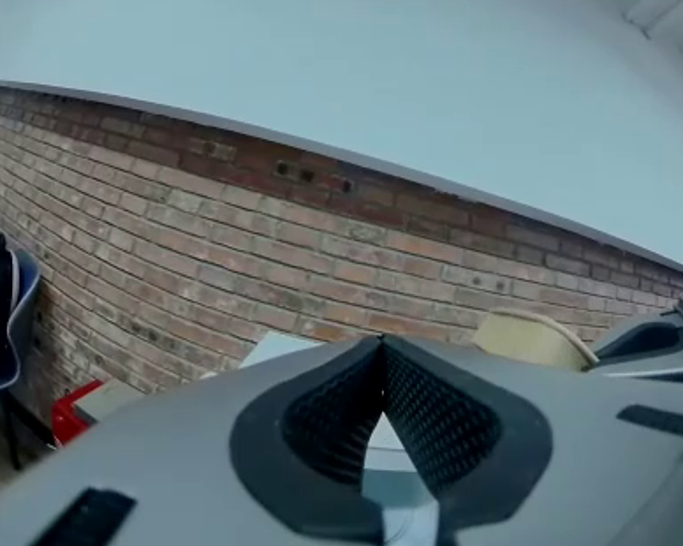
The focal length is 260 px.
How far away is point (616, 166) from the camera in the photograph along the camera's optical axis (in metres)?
0.59

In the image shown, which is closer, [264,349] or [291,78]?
[264,349]

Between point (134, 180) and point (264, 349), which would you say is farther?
point (134, 180)

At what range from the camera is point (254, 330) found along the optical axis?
748 millimetres

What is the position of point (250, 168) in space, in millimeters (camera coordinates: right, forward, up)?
(-272, 722, 296)

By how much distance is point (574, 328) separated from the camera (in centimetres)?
76.3

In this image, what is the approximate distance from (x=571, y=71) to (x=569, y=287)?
0.80 meters

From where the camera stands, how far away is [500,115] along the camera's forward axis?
57.6 cm

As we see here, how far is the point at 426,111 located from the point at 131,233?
94.6 centimetres

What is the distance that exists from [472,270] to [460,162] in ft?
1.08

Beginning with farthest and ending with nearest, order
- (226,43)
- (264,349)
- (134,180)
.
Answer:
1. (134,180)
2. (226,43)
3. (264,349)

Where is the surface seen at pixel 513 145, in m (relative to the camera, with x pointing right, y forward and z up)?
(0.475, 0.584, 0.337)

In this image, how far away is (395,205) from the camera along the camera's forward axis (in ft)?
2.40

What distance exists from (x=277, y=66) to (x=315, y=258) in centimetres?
53.5

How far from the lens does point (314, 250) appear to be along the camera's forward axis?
738 mm

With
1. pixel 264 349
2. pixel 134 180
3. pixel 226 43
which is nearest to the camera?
pixel 264 349

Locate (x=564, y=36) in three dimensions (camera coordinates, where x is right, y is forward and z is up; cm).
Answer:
(84.9, 54.1, 86.4)

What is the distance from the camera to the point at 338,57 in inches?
22.02

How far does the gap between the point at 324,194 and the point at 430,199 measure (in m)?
0.31

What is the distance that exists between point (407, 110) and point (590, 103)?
731mm

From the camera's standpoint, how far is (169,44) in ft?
1.80

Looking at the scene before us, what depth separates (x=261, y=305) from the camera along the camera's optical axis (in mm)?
745

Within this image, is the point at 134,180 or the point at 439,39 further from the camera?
the point at 134,180
